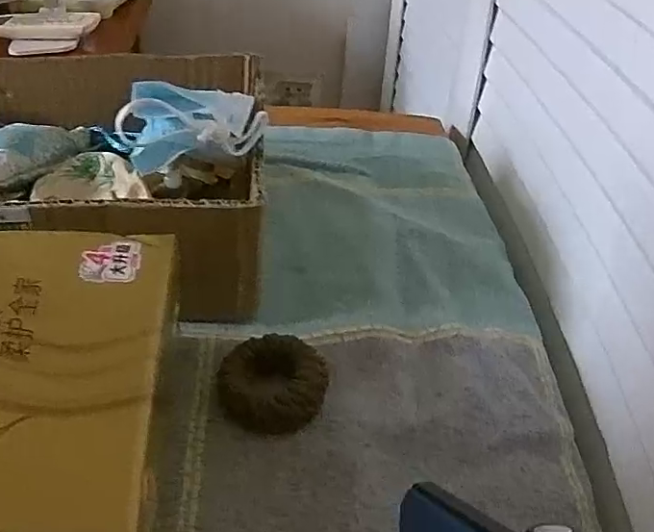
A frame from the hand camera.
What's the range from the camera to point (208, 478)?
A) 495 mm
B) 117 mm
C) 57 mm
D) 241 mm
D)
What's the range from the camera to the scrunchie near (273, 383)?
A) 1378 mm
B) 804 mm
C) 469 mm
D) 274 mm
D)
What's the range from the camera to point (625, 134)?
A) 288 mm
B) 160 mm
A)
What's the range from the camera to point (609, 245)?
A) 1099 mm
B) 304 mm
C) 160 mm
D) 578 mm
B)
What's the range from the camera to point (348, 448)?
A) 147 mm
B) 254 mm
B)
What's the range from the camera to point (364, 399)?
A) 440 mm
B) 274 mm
B)
